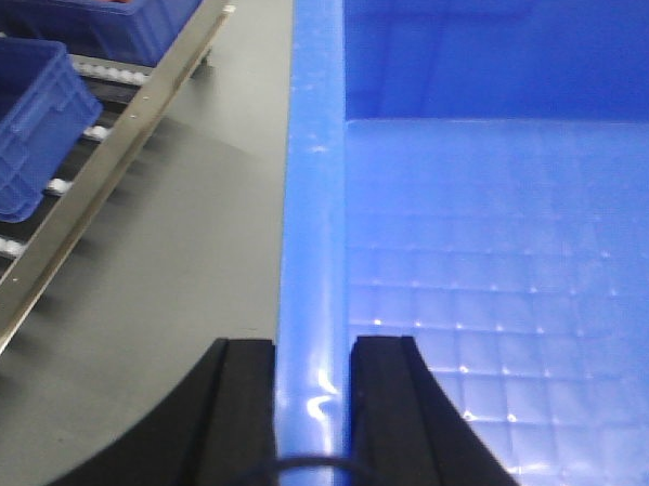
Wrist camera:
The distance from the camera to point (55, 446) is 97.5 centimetres.
Going straight from point (76, 312) to point (341, 389) covers 102.4 centimetres.
The distance from the camera to point (76, 312) is 101.5 centimetres.
Point (380, 118) lies at a distance from point (55, 446) of about 94.6 centimetres.
As the crow flies, point (406, 65) to point (184, 473) is 27.1 centimetres.
